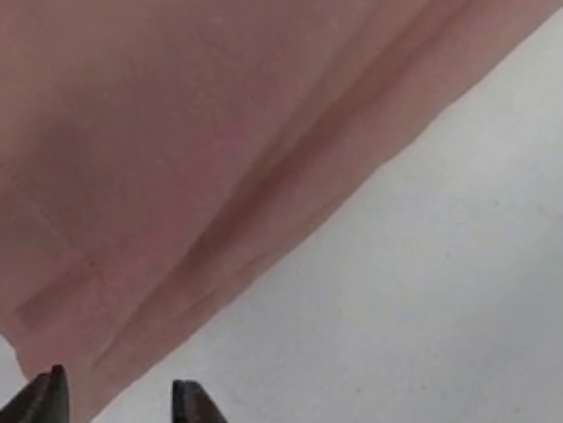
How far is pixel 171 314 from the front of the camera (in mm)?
211

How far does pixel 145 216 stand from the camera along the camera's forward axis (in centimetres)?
20.7

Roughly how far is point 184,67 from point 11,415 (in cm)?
10.9

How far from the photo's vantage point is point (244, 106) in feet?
0.678

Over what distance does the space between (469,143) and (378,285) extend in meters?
0.043

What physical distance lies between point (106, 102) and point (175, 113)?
0.017 meters

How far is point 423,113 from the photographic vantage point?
0.220m

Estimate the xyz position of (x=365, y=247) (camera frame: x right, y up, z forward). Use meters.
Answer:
(0.022, -0.010, 0.230)

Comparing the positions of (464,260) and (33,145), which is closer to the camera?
(33,145)

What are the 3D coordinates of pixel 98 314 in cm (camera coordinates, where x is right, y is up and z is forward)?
(-4.6, -2.6, 20.9)

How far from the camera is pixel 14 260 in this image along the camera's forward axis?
20.4 cm

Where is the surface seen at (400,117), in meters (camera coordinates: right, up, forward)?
(0.028, 0.023, 0.217)

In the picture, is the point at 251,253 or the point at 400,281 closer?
the point at 251,253

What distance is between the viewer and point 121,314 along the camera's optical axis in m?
0.209

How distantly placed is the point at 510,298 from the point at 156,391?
10.1cm

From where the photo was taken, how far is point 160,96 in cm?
20.3

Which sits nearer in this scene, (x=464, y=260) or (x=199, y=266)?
(x=199, y=266)

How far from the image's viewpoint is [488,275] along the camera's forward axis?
24.1 cm

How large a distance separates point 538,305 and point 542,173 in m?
0.038

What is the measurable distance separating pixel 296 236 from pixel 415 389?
6.5cm

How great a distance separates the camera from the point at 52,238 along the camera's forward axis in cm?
20.4
